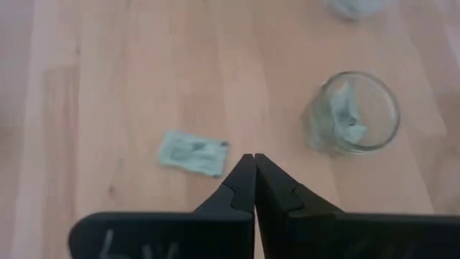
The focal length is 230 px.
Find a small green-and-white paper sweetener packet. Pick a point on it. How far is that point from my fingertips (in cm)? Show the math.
Where the fingertips would meet: at (252, 168), depth ≈ 10.9 cm
Small green-and-white paper sweetener packet: at (190, 152), depth ≈ 22.1 cm
Forward = object depth - fingertip depth = 22.1 - 10.9 = 11.2 cm
Right of the fingertips ≈ -4.7 cm
Down from the fingertips ≈ 0.4 cm
Straight-line distance = √(forward² + right² + down²) = √(11.2² + (-4.7)² + 0.4²) = 12.2 cm
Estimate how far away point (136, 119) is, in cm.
22.8
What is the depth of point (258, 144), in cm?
23.1
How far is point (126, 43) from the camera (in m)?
0.251
